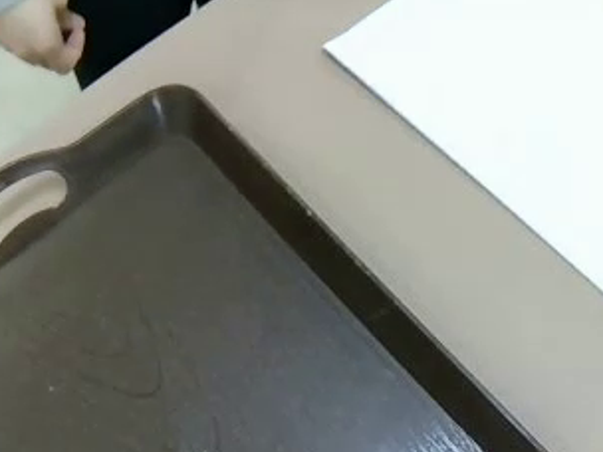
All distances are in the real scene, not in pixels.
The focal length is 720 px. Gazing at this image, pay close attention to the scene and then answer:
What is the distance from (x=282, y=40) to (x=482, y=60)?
14.2 centimetres

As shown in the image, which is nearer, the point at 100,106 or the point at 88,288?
the point at 88,288

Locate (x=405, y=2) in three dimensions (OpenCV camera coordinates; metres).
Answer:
(0.074, -0.165, 0.507)

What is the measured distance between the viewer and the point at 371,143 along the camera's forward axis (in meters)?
0.46

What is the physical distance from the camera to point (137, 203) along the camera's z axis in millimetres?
447

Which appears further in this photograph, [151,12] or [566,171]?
[151,12]

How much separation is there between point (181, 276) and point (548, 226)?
22.7cm

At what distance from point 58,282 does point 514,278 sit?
27.9cm

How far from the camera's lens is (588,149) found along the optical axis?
448mm

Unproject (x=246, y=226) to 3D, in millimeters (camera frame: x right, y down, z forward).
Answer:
(-33, 0, 434)

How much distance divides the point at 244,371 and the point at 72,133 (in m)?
0.21

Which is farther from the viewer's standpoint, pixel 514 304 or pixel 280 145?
pixel 280 145

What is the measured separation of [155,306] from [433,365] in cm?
16.5

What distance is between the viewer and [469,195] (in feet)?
1.44

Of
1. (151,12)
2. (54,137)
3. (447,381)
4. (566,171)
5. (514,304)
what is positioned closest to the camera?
(447,381)

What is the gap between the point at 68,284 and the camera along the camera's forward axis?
1.405ft

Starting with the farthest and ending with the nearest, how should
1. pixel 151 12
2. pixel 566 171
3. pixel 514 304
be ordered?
pixel 151 12, pixel 566 171, pixel 514 304

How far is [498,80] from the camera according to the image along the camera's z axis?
1.556 ft

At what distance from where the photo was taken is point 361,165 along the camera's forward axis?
0.45 meters

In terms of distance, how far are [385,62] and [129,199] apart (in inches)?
7.70

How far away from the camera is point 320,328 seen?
40.5 cm

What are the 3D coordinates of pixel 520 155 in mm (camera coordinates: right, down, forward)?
(141, -47, 449)

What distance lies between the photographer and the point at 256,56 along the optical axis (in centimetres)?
49.5
